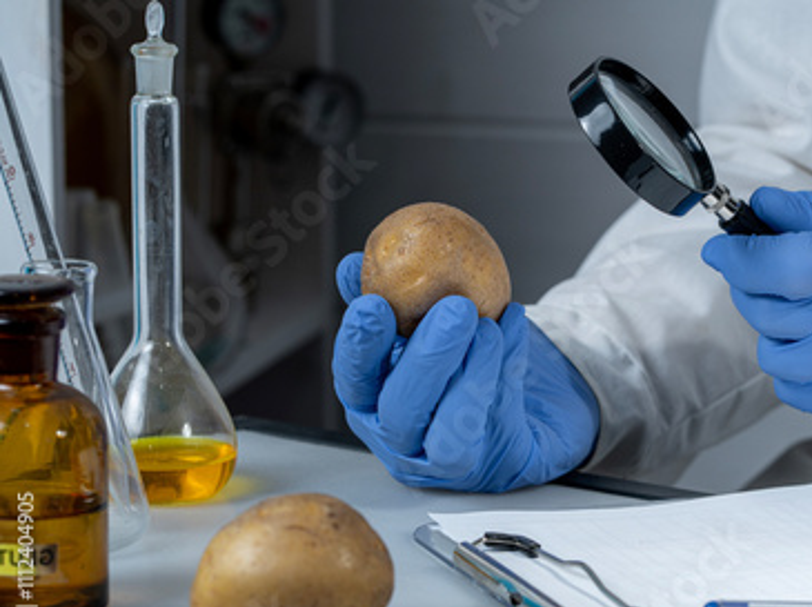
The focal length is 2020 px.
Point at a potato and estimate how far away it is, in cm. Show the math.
Pixel: (292, 576)
Edges: (190, 596), (388, 556)
Span in the image = √((388 - 190)² + (596 - 556)²) = 202 px
Real span ≈ 8.2 cm
Distance from the camera = focal length · real span / span in the image = 2020 · 8.2 / 202 = 82.0 cm
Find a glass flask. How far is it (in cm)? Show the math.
Pixel: (103, 399)
Edges: (65, 259), (136, 541)
Span in the image = √((136 - 65)² + (541 - 259)²) = 291 px
Real span ≈ 13.7 cm
Distance from the camera = focal length · real span / span in the image = 2020 · 13.7 / 291 = 95.1 cm
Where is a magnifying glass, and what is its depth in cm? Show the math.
Pixel: (652, 145)
Edges: (581, 74), (770, 234)
Span in the image = √((770 - 581)² + (234 - 74)²) = 248 px
Real span ≈ 12.4 cm
Distance from the camera = focal length · real span / span in the image = 2020 · 12.4 / 248 = 101.0 cm
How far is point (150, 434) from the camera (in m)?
1.036
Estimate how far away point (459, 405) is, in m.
1.076
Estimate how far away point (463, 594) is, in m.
0.914
